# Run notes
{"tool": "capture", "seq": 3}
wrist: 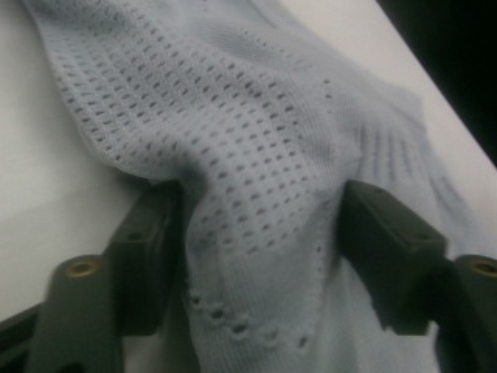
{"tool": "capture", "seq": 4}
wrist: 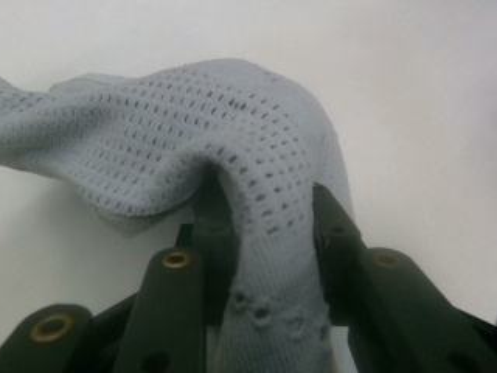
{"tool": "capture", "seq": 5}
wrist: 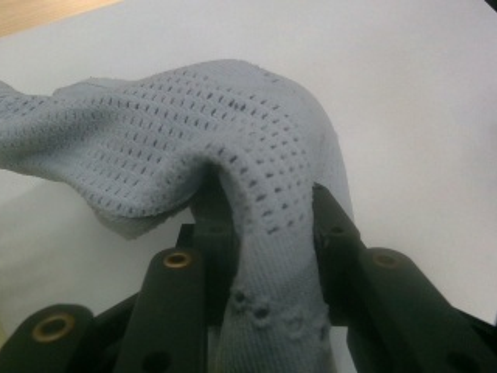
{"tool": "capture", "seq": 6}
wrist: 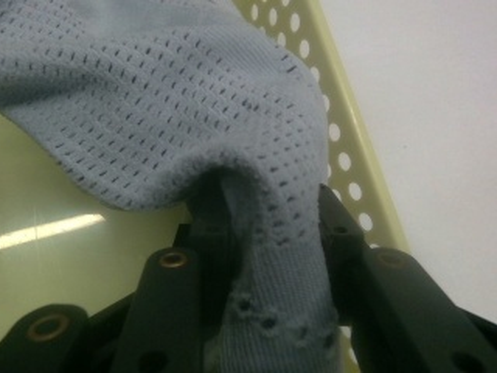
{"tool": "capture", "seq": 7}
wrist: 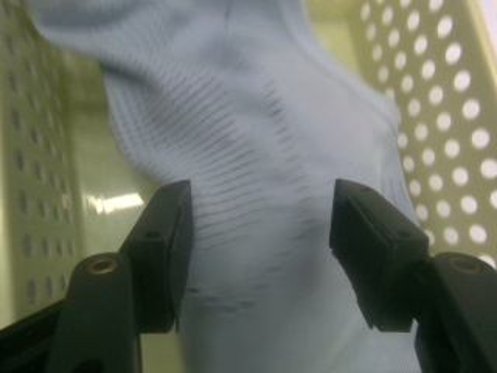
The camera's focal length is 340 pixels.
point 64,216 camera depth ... 15.4cm.
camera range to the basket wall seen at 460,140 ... 17.8cm.
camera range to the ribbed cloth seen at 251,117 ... 13.8cm.
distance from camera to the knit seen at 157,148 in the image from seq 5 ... 9.3cm.
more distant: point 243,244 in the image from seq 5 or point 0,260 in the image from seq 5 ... Point 0,260 in the image from seq 5.
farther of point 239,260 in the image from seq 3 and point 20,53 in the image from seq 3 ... Point 20,53 in the image from seq 3.
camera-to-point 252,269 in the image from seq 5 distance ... 7.9cm.
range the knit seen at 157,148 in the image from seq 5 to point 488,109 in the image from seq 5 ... 42.8cm.
